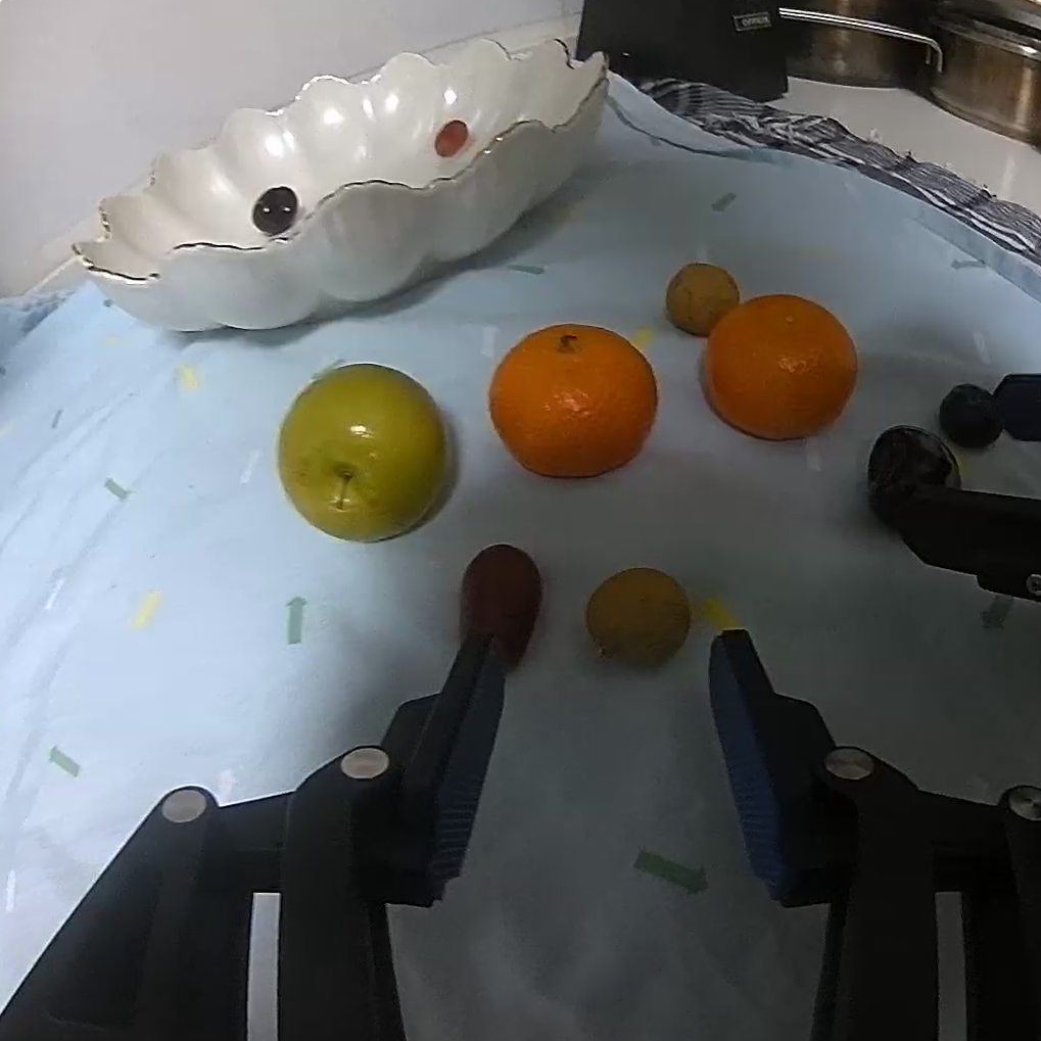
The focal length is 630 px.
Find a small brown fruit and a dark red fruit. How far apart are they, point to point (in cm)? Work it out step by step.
Small brown fruit: pixel (640, 614), depth: about 13.3 cm
Dark red fruit: pixel (502, 599), depth: about 14.1 cm
Offset in the image plane: about 3.1 cm
Depth offset = 14.1 - 13.3 = 0.8 cm
Straight-line distance = sqrt(offset in the image plane^2 + depth offset^2) = sqrt(3.1^2 + 0.8^2) = 3.2 cm
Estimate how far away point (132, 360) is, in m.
0.24
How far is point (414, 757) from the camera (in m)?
0.08
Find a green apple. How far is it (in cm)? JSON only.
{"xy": [364, 451], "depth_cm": 14.5}
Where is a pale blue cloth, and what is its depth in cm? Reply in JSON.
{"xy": [818, 200], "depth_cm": 26.0}
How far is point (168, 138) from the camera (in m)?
0.30
